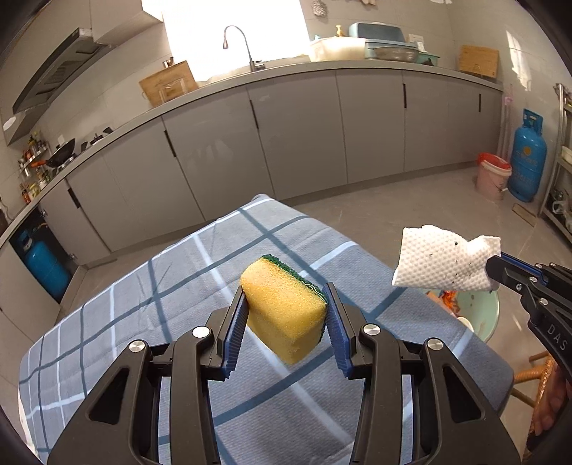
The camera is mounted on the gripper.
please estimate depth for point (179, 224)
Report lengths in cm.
Roughly 120.3 cm
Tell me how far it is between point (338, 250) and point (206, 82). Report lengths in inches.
Roughly 58.2 in
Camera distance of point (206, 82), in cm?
Roughly 116.0 cm
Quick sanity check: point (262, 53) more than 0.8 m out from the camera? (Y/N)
Y
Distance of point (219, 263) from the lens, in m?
Roughly 0.333 m
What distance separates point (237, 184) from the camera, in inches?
Roughly 44.1 in
